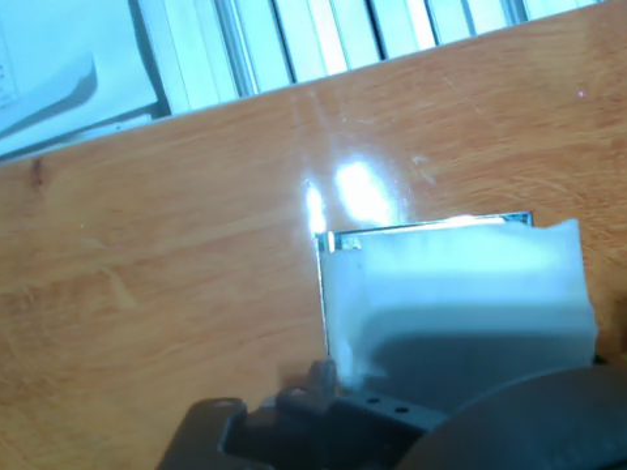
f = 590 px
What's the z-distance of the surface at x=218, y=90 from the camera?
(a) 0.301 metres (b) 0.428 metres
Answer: (a) 0.301 metres
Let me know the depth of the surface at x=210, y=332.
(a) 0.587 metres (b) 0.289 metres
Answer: (b) 0.289 metres
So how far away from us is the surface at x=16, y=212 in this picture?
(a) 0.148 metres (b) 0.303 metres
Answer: (b) 0.303 metres
